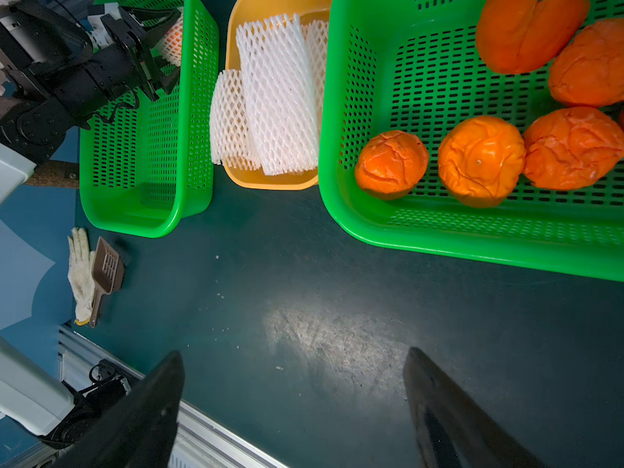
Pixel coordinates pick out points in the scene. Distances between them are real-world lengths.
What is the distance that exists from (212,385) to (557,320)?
1.560 feet

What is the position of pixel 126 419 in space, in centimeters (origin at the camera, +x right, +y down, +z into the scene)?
(-4.7, 4.4, 6.4)

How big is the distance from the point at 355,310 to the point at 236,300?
0.646 feet

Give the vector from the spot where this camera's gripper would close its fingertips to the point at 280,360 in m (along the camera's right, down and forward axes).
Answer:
(-0.040, 0.129, 0.301)

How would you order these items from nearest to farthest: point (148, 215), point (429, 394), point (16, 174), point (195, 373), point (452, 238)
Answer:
point (429, 394), point (452, 238), point (16, 174), point (148, 215), point (195, 373)

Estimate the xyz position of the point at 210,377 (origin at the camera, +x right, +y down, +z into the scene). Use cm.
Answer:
(-18.1, 23.4, 45.7)

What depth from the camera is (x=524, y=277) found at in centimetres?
28.3

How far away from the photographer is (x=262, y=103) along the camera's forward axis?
0.251m

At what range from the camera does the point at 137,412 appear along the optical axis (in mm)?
68

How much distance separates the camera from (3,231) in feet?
1.776

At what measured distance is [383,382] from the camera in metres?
0.340

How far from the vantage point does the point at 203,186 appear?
39.8 centimetres

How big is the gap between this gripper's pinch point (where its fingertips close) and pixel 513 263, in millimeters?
188

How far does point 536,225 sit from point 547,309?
0.085 meters

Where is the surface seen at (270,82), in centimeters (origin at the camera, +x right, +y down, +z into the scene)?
(-4.2, -14.0, 25.1)

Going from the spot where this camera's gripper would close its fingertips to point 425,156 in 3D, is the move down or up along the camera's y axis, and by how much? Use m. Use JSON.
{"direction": "up", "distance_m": 0.116}

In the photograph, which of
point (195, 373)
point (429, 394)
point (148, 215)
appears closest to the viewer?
point (429, 394)

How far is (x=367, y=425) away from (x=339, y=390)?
4.8 centimetres

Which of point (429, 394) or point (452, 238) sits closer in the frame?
point (429, 394)

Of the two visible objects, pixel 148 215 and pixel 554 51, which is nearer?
pixel 554 51

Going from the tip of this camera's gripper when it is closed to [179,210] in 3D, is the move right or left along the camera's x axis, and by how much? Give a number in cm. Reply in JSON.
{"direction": "left", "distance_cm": 17.4}

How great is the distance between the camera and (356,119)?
0.931 feet

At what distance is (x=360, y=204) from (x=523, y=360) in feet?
0.704

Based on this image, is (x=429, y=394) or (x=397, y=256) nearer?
(x=429, y=394)

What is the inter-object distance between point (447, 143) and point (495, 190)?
55 mm

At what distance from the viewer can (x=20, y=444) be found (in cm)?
64.1

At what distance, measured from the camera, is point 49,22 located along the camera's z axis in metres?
0.243
